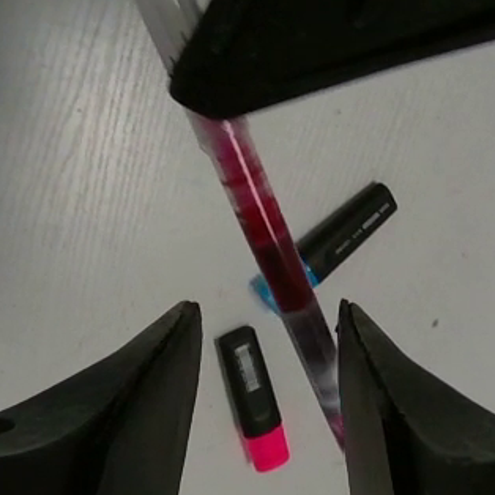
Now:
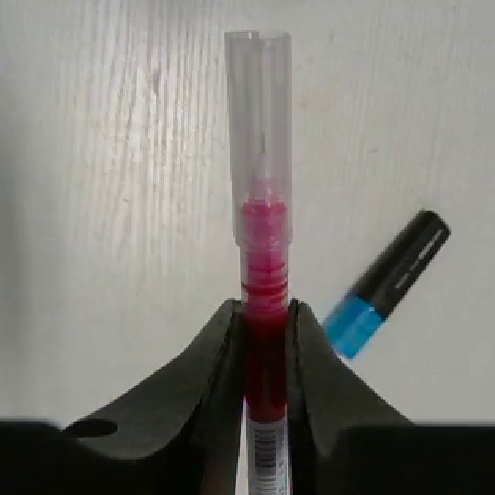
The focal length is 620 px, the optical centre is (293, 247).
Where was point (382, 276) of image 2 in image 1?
[324, 238]
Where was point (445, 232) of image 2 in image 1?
[391, 207]
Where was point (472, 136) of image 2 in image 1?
[433, 118]
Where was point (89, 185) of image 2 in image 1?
[44, 86]
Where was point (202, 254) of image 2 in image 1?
[150, 182]
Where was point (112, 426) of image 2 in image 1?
on the gripper
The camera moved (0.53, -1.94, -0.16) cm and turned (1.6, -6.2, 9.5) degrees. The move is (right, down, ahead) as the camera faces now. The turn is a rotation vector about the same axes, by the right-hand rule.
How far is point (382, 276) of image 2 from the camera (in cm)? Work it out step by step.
In image 1: (324, 238)
Lens distortion: small
Corrected for the turn = (324, 238) rotated by (-1.6, 6.2, -9.5) degrees = (391, 245)
Shift in y = 245 - 276 = -31 px
Pixels from centre = 245 - 247 = -2 px
Depth = (focal length * move down - pixels from centre * move ahead) / shift = (620 * (-1.94) - (-2) * (-0.16)) / (-31) = (-1202.8 - 0.32) / (-31) = -1203.12 / (-31) = 38.8 cm
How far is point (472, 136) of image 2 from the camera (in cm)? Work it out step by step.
In image 1: (433, 118)
Lens distortion: small
Corrected for the turn = (433, 118) rotated by (-1.6, 6.2, -9.5) degrees = (481, 105)
Shift in y = 105 - 136 = -31 px
Pixels from centre = 105 - 247 = -142 px
Depth = (focal length * move down - pixels from centre * move ahead) / shift = (620 * (-1.94) - (-142) * (-0.16)) / (-31) = (-1202.8 - 22.72) / (-31) = -1225.52 / (-31) = 39.5 cm
